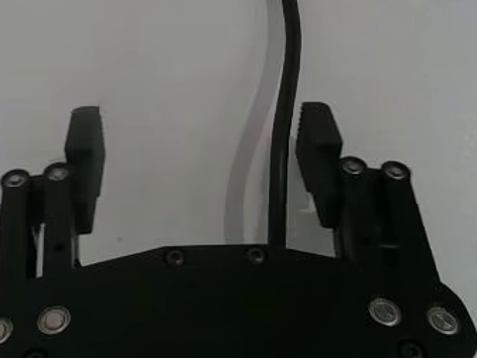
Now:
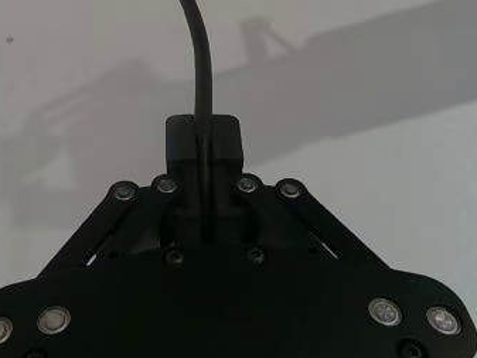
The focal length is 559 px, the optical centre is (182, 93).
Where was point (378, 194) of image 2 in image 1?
out of view
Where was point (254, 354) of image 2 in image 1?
on the gripper
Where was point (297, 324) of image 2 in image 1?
on the gripper
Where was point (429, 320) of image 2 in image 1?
on the gripper
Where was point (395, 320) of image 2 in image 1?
on the gripper
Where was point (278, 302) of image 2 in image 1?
on the gripper
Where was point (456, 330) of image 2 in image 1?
on the gripper
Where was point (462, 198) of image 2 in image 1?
out of view
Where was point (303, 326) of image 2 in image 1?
on the gripper
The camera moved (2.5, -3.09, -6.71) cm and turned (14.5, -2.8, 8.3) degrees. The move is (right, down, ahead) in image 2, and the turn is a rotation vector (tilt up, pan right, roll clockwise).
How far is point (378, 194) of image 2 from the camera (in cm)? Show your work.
Same point in image 1: out of view, so can't triangulate
Depth by eye ≈ 26.1 cm
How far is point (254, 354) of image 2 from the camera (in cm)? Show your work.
Same point in image 1: it moves with the camera, so can't triangulate
Depth by eye ≈ 9.8 cm
